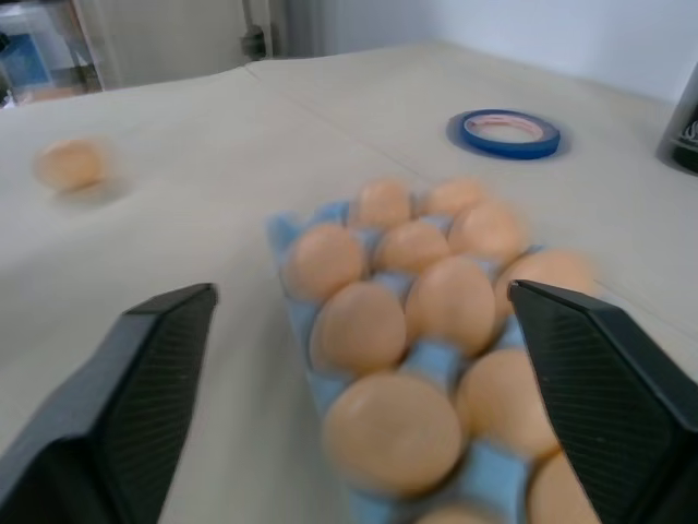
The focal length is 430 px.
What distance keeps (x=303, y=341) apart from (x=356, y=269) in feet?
0.146

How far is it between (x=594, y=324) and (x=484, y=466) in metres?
0.088

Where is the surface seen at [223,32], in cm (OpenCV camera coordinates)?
(-25.4, -48.6, 90.4)

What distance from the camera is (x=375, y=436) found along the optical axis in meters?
0.140

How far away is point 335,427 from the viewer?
145 mm

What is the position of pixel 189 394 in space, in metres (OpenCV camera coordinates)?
(-0.030, 0.026, 0.083)

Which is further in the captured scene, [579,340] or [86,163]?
[86,163]

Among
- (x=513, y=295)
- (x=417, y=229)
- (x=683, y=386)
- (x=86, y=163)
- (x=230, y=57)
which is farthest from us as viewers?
(x=230, y=57)

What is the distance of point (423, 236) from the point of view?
0.715ft

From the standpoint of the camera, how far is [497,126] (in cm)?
47.4

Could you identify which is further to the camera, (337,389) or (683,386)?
(337,389)

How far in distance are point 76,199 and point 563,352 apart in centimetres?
38.2

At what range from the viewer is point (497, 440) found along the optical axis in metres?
0.143

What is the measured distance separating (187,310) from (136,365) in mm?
21

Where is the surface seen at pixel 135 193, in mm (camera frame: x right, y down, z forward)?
(-173, -56, 357)

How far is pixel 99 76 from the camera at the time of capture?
819mm

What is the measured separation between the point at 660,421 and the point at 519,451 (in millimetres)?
92

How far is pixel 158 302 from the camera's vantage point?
0.081 meters

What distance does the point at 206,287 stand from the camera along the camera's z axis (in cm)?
9.7

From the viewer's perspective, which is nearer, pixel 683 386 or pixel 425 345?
pixel 683 386

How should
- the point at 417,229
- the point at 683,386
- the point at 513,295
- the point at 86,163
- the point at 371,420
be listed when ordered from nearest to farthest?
the point at 683,386 < the point at 513,295 < the point at 371,420 < the point at 417,229 < the point at 86,163

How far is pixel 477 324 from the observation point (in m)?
0.178
